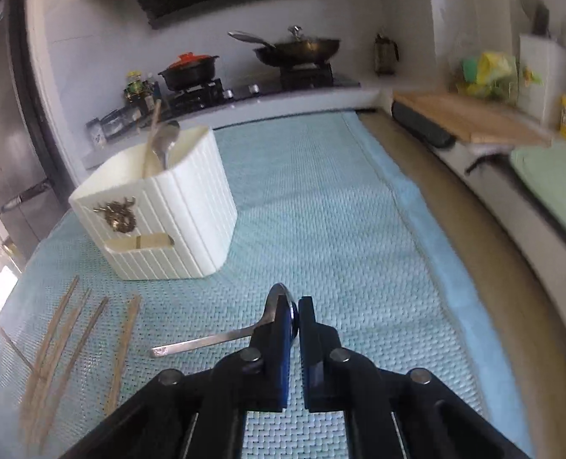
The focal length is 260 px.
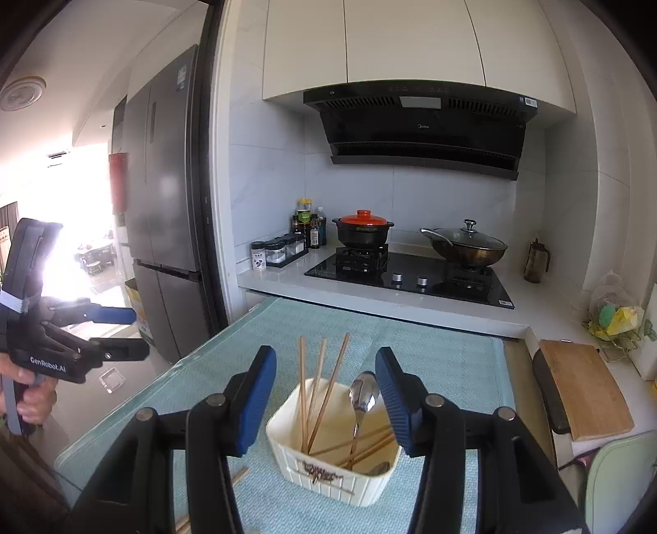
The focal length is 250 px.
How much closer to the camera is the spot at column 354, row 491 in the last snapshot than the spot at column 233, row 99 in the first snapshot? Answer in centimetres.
52.4

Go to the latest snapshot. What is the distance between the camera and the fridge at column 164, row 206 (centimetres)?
94.0

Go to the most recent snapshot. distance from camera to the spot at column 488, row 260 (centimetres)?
73.9

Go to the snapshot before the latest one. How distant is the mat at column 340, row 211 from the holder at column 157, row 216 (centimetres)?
20.8

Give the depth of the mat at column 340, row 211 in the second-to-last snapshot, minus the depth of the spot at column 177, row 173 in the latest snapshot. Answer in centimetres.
-51.7

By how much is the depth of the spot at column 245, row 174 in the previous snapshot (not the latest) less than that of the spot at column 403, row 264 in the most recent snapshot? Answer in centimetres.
57.9

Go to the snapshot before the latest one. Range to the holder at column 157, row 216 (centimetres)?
21.3

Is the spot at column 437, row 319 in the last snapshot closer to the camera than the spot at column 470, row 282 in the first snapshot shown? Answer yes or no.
no

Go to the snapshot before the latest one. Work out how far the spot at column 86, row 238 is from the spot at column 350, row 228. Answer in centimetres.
45.5

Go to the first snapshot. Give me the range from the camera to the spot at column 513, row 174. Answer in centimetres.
20.1

